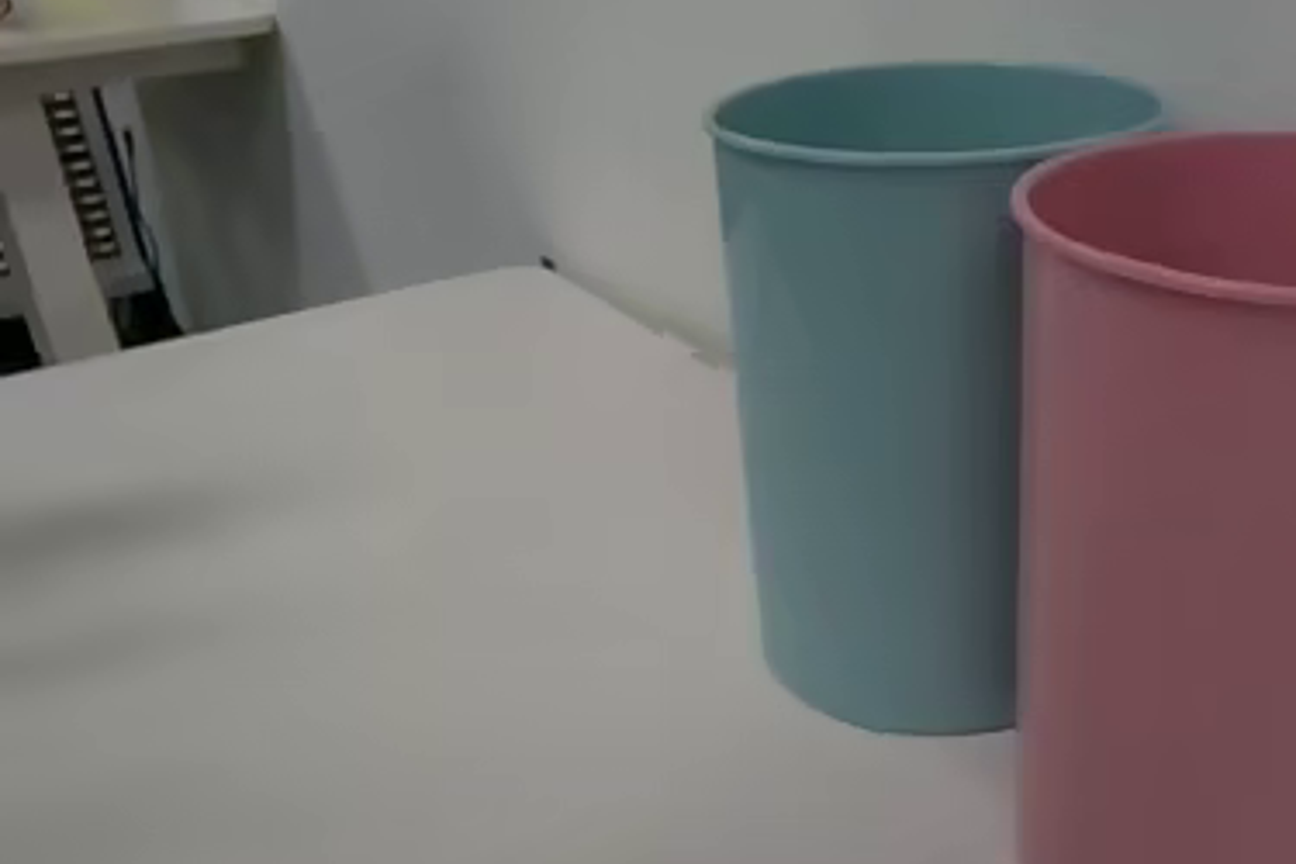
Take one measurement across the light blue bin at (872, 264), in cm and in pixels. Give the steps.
Actual size ≈ 26.4 cm
Edges: (934, 67), (934, 730)
Size in pixels = 730 − 67 = 663 px
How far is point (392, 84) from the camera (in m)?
1.262
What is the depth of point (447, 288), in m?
1.033
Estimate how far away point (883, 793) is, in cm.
49.6
